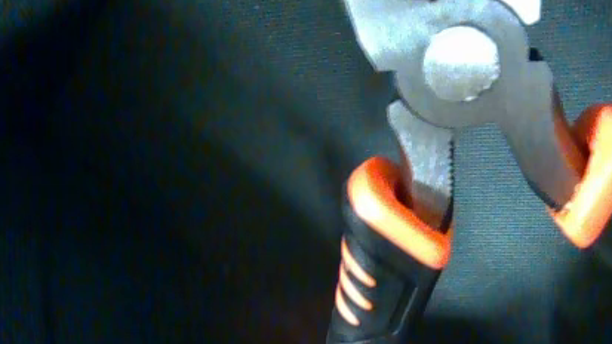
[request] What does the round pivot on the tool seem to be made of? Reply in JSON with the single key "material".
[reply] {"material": "metal"}
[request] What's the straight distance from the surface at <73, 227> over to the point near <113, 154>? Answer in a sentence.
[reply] Taking depth into account, the surface at <73, 227> and the point near <113, 154> are 1 inch apart.
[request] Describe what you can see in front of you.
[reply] A pliers-like hand tool with orange and black handles lies on a dark, finely textured surface, with its handles spread open. The top of the tool and one of its handles run out of view. The left side of the scene is mostly empty and in shadow.
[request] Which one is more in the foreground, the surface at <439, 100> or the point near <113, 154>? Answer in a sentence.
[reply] The surface at <439, 100> and the point near <113, 154> differ in depth, and the closer of them is the surface at <439, 100>.
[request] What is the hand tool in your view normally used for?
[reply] Gripping or cutting things
